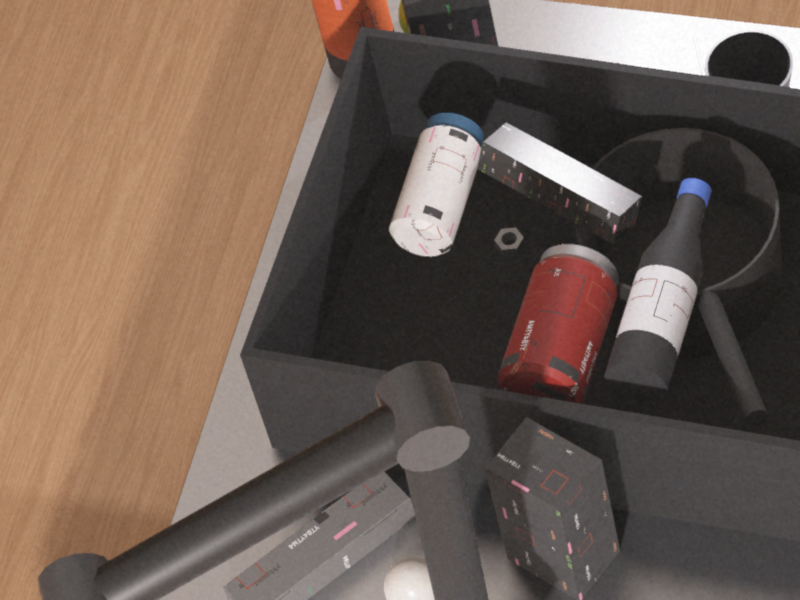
does the pot at column 724, row 235 sit further than 6m away from the lens
Options: Yes | No
Answer: No
does the jar at column 560, row 325 sit further than 1m away from the lens
Options: No | Yes
Answer: Yes
does the point at column 391, row 432 sit further than 1m away from the lens
Options: Yes | No
Answer: Yes
does the nut at column 507, row 236 sit further than 1m away from the lens
Options: No | Yes
Answer: Yes
does the point at column 381, row 385 sit further than 2m away from the lens
Options: No | Yes
Answer: Yes
